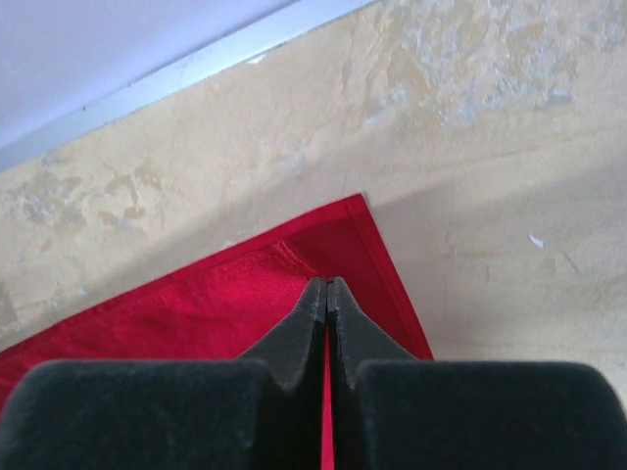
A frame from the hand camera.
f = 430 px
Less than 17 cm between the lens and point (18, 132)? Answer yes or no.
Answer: no
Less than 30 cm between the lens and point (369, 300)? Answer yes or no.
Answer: yes
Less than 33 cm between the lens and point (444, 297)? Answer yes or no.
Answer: yes
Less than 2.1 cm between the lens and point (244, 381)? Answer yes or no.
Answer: no
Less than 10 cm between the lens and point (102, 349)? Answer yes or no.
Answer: no
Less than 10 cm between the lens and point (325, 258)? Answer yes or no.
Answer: no
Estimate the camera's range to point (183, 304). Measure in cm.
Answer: Roughly 27.3 cm from the viewpoint.
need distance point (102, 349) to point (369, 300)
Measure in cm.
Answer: Straight line: 19.8 cm.
